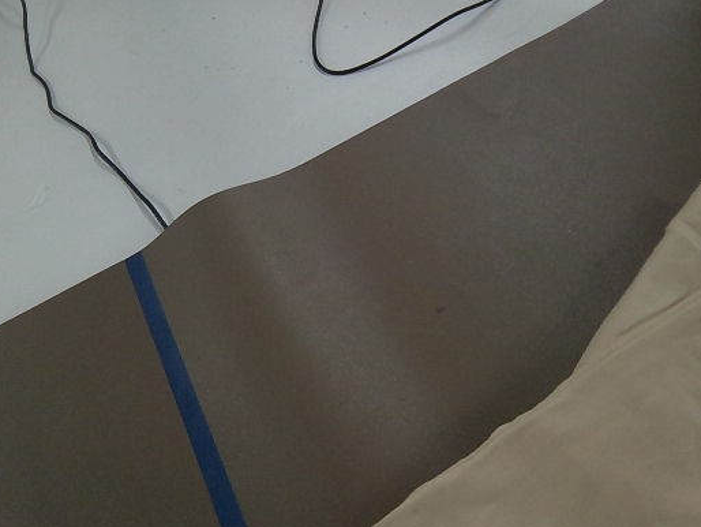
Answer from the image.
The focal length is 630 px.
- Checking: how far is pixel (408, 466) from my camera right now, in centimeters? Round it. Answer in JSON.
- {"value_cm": 25}
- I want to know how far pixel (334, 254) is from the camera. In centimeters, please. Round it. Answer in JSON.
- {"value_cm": 31}
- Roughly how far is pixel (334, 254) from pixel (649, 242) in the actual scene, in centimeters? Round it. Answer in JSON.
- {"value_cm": 14}
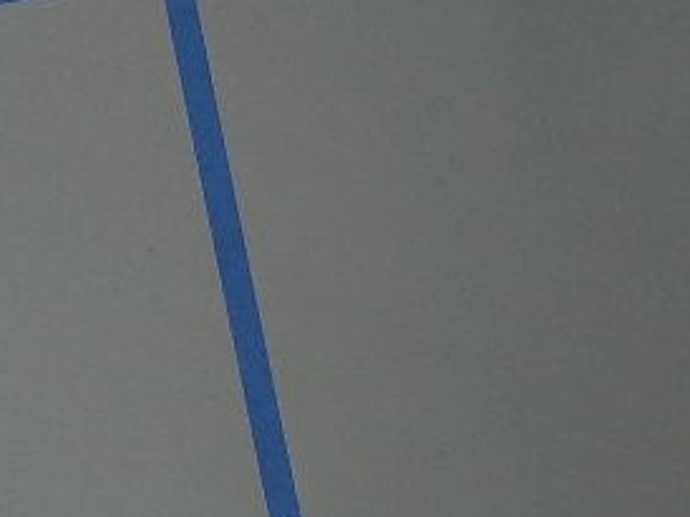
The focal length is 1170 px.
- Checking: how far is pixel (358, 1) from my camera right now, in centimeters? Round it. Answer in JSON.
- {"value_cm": 38}
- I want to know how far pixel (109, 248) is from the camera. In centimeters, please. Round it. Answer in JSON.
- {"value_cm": 37}
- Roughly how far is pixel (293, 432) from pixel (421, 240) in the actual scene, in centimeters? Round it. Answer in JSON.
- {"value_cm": 7}
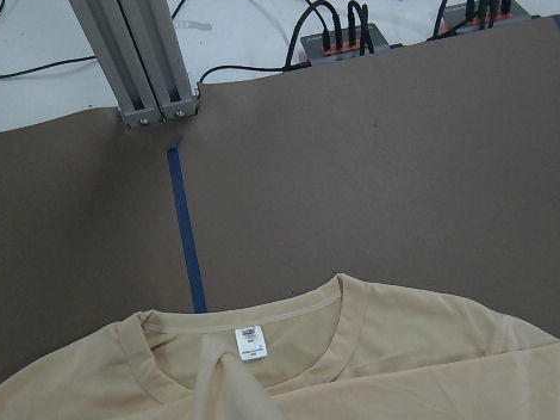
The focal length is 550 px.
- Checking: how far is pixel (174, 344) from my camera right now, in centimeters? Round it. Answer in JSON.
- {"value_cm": 43}
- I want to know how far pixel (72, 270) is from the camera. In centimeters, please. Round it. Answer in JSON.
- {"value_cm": 46}
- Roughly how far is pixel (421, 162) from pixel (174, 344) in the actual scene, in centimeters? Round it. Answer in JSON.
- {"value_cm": 26}
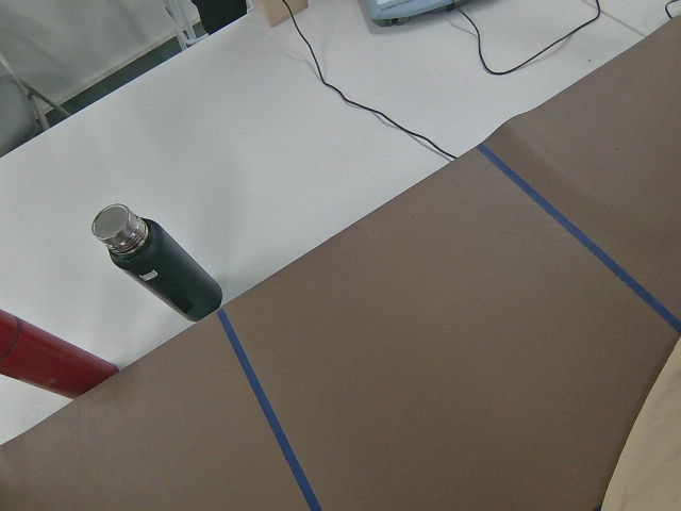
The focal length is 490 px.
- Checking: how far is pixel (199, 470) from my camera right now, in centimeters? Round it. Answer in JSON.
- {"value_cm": 53}
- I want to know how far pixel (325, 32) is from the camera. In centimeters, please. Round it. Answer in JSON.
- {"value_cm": 101}
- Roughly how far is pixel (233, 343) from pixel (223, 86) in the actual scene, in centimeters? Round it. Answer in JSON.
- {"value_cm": 60}
